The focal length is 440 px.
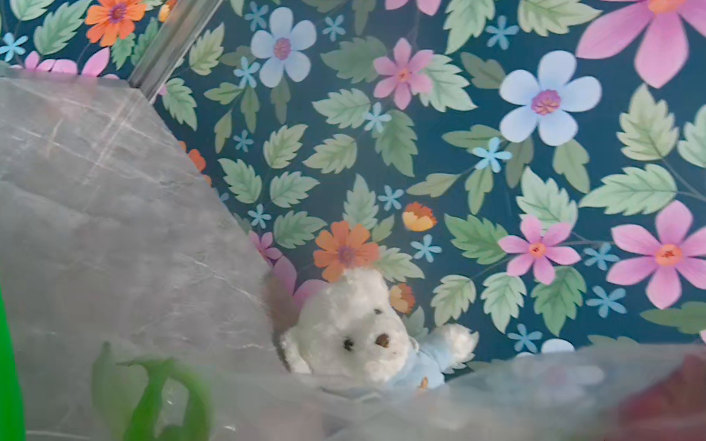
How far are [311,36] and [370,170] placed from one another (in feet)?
0.58

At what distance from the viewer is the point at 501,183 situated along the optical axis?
57.9 centimetres

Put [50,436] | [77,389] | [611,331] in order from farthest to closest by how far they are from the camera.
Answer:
[611,331] → [77,389] → [50,436]

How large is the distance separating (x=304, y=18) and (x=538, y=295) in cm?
42.6

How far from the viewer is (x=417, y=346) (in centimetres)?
52.7

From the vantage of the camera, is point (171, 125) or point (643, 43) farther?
point (171, 125)

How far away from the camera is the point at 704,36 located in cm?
52.2

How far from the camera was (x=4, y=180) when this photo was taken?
307 millimetres

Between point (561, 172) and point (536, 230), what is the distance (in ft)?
0.21

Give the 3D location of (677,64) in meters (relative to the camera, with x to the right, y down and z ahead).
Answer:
(0.295, -0.136, 0.529)

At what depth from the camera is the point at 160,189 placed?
47.9 cm

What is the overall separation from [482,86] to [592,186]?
6.05 inches

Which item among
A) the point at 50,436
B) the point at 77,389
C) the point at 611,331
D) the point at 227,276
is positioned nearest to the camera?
the point at 50,436

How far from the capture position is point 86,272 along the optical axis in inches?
12.74

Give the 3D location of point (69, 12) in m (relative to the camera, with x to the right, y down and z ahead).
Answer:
(-0.308, -0.216, 0.440)

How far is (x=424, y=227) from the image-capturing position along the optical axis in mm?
605

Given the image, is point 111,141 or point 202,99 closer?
point 111,141

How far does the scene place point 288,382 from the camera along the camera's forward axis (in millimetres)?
428

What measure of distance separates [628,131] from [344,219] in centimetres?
30.6

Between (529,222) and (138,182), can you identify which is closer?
(138,182)

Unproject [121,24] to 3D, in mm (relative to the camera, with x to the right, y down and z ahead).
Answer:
(-289, -231, 518)

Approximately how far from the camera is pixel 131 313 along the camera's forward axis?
0.34 m

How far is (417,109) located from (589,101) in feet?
0.55
